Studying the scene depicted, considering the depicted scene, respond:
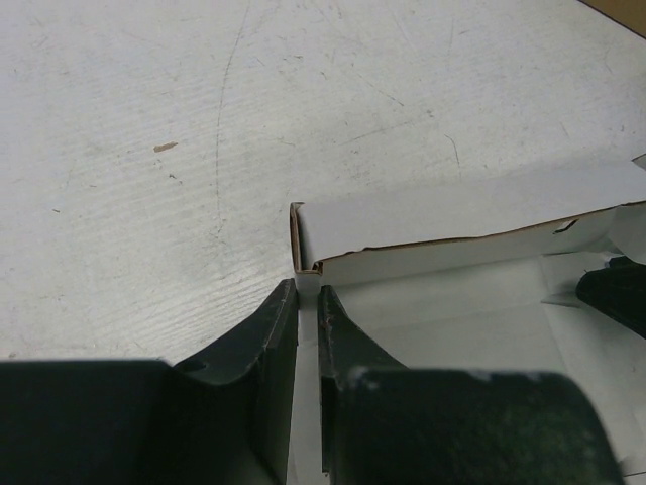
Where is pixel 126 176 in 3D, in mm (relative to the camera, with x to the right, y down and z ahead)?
(-102, -37, 206)

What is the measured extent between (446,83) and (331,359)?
0.203 meters

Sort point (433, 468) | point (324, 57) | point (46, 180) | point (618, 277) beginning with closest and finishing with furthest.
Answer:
point (433, 468), point (618, 277), point (46, 180), point (324, 57)

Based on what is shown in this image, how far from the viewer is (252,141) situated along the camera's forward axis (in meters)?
0.214

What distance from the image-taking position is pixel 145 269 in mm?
197

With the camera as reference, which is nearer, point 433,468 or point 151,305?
point 433,468

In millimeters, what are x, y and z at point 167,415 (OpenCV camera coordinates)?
(-13, 15, 34)

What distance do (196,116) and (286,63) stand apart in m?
0.060

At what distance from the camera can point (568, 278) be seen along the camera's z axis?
212mm

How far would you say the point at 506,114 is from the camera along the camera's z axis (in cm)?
22.8

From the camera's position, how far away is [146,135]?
211 millimetres

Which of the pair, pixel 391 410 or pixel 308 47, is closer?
pixel 391 410

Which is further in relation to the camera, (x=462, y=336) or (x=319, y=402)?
(x=462, y=336)

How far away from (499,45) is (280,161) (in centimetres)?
15.1

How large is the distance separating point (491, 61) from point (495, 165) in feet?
0.218

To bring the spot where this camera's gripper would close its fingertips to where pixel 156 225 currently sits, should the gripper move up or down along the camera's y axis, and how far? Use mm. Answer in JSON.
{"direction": "up", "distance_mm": 28}

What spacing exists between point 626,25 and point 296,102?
0.695 ft

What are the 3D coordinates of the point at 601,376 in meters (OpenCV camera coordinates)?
(0.144, 0.066, 0.201)

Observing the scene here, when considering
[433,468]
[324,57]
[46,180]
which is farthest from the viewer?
[324,57]

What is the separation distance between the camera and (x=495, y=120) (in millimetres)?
227

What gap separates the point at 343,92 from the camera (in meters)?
0.224

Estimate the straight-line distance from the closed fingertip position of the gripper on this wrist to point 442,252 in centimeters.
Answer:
7.4

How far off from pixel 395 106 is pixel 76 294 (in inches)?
7.65

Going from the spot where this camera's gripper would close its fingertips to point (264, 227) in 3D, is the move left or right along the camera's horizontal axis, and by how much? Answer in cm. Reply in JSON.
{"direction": "left", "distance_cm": 2.4}

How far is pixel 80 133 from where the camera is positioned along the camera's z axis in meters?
0.209

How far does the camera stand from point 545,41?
0.786 ft

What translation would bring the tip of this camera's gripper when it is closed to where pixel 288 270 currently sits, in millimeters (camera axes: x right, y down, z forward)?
(-12, -5, 52)
